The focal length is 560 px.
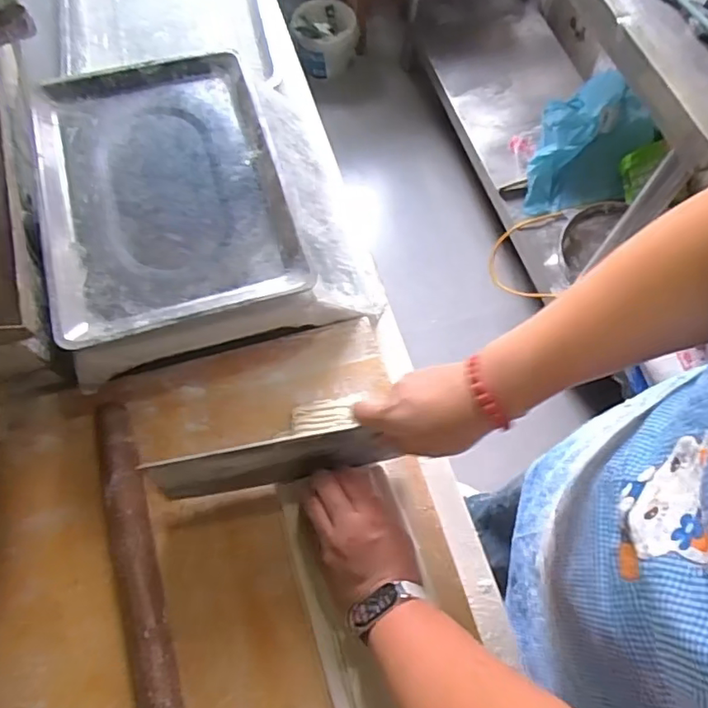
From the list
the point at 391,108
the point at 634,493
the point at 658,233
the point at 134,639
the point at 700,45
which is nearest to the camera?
the point at 634,493

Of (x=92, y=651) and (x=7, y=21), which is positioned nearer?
(x=92, y=651)

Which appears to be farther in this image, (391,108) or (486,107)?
(391,108)

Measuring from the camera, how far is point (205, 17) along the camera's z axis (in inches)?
32.08

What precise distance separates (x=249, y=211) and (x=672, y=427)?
0.435 metres

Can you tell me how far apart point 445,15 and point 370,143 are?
46.4 cm

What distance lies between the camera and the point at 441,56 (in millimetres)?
1826

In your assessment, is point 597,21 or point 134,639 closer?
point 134,639

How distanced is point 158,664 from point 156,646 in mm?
14

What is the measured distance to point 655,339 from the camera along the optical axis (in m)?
0.377

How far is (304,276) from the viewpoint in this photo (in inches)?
21.11

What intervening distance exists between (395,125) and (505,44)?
0.468 meters

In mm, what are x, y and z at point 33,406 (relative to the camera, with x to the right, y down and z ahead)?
(-321, 52, 556)

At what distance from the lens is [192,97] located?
635mm

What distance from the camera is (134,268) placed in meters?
0.542

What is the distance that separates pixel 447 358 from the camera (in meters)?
1.453

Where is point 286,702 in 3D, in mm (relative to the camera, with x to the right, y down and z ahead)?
(-58, 303, 482)

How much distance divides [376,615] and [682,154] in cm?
73.5

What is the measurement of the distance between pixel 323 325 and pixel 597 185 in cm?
110.8

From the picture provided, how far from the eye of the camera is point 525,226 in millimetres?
1442

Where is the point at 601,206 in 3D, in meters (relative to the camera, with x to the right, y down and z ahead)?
(0.612, -0.365, 1.375)

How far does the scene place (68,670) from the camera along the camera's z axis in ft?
1.544

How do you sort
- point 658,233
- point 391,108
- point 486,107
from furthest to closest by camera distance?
point 391,108, point 486,107, point 658,233
